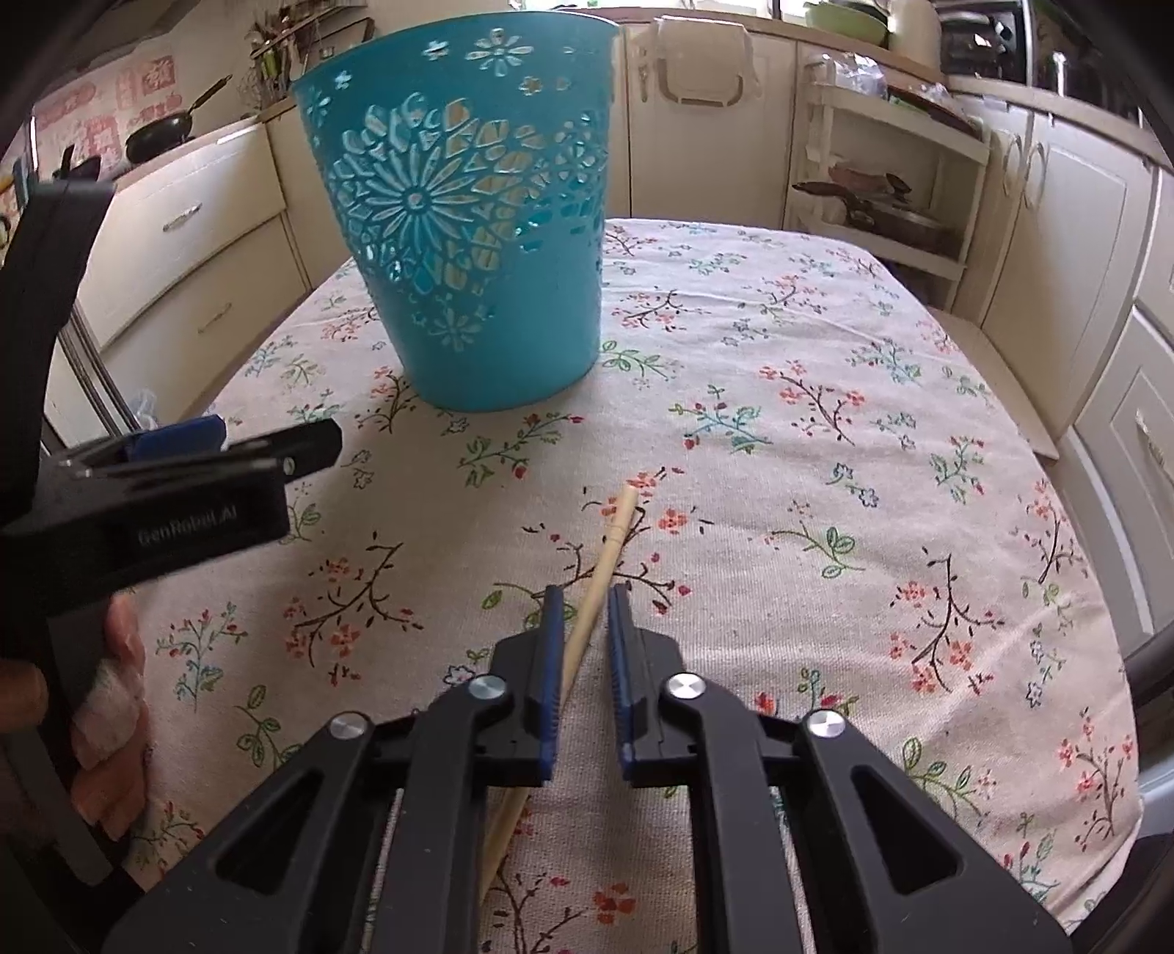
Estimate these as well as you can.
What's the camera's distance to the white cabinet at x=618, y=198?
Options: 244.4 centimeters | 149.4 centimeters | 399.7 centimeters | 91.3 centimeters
91.3 centimeters

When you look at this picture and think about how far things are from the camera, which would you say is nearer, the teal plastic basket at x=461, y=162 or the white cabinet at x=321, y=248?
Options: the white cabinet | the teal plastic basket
the teal plastic basket

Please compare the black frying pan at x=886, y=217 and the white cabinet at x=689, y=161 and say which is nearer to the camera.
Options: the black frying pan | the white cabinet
the black frying pan

